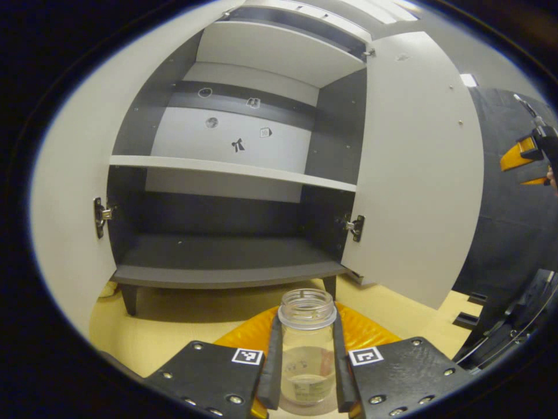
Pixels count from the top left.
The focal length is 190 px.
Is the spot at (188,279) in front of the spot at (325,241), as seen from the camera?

Yes.

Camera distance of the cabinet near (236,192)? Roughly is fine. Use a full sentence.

Along the camera's viewing axis, the cabinet near (236,192) is 55 cm out.

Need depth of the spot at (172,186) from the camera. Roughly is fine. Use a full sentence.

The spot at (172,186) lies at roughly 48 cm from the camera.

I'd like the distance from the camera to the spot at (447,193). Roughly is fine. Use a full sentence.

The z-distance from the camera to the spot at (447,193) is 20 cm.

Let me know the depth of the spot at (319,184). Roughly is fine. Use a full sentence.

The range from the camera to the spot at (319,184) is 34 cm.

